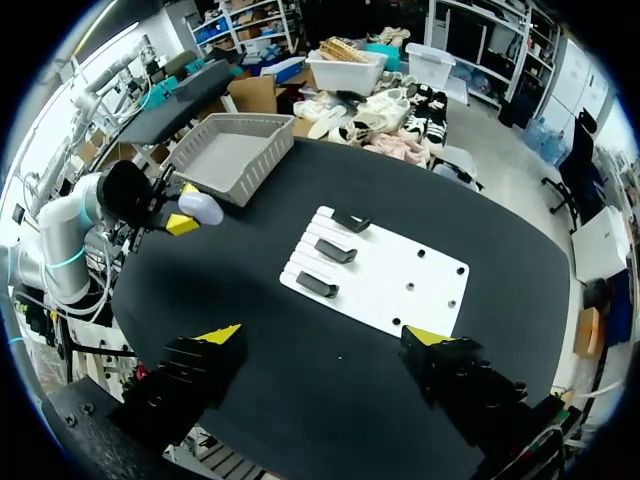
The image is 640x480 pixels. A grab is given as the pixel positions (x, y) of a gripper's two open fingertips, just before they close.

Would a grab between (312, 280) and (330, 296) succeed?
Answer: No

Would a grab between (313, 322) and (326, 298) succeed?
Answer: No

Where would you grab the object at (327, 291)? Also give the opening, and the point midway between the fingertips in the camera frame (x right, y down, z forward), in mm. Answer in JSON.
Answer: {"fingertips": [[312, 299], [324, 276]], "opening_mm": 42, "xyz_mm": [-9, 57, 326]}

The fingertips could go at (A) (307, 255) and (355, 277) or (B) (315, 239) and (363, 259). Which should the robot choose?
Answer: B

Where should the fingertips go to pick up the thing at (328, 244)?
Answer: [[330, 266], [341, 244]]

